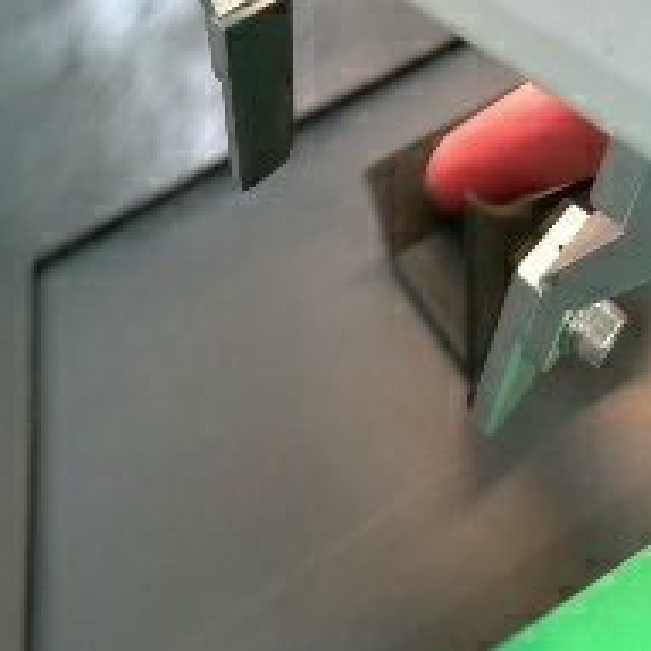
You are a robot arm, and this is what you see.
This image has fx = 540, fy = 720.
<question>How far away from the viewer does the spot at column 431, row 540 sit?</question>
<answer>20.6 cm</answer>
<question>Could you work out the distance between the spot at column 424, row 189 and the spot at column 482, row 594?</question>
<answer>16.8 cm</answer>
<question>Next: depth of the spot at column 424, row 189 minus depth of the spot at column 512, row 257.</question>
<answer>8.4 cm</answer>
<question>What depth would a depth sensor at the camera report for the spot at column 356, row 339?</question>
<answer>27.6 cm</answer>
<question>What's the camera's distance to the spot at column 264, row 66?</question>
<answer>15.9 cm</answer>
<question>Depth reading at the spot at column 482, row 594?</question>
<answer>19.0 cm</answer>
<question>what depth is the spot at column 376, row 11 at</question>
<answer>41.3 cm</answer>
